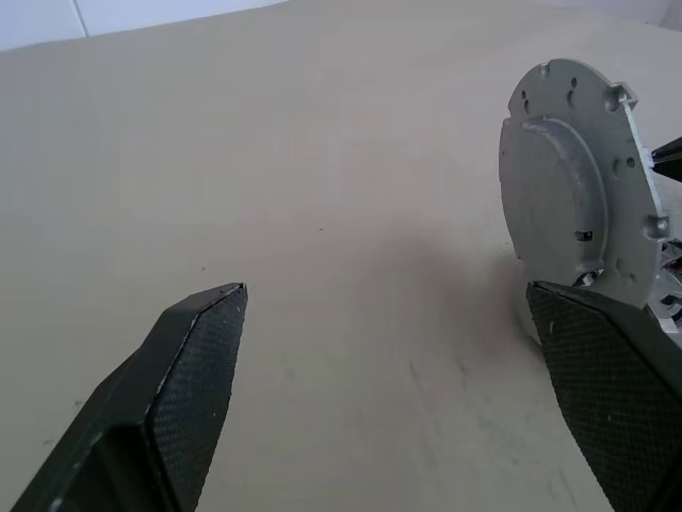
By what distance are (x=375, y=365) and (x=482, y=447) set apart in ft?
0.17

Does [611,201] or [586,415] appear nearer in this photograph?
[586,415]

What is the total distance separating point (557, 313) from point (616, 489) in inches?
1.32

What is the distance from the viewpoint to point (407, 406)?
16.6 cm

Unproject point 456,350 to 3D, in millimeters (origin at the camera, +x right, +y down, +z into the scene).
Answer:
(50, 41, 185)

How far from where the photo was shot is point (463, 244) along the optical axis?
236 millimetres

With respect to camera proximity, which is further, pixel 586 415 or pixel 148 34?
pixel 148 34

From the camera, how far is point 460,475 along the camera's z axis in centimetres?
14.7

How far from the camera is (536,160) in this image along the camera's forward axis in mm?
143

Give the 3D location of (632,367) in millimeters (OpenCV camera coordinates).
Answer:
(46, 17, 66)

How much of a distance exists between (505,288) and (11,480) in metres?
0.22

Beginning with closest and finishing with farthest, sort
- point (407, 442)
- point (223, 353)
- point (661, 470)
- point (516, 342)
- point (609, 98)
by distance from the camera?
point (661, 470)
point (223, 353)
point (609, 98)
point (407, 442)
point (516, 342)

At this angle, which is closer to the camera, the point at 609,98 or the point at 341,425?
the point at 609,98

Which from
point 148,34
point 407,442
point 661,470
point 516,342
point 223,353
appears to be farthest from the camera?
point 148,34

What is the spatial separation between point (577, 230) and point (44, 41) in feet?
1.92

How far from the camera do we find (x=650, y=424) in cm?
6.2

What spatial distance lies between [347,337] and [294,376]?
1.18 inches

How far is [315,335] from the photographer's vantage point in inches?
7.44

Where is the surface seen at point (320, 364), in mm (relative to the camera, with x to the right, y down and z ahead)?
(-10, 45, 179)

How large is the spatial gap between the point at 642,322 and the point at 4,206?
1.045 ft

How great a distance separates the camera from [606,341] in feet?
0.24

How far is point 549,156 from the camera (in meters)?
0.14

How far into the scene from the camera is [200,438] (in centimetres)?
7.2
